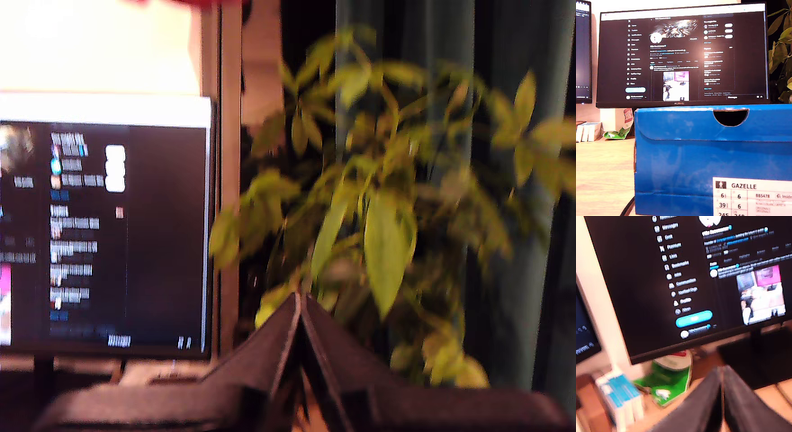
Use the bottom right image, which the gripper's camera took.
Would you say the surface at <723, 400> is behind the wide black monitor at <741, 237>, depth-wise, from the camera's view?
Nope.
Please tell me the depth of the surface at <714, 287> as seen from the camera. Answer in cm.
About 56.7 centimetres.
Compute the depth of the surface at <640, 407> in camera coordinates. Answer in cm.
About 60.5 centimetres.
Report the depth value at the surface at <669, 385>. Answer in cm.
About 67.2 centimetres.
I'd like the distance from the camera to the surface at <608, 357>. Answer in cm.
About 68.6 centimetres.
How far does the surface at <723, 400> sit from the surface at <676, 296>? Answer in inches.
About 17.9 inches.
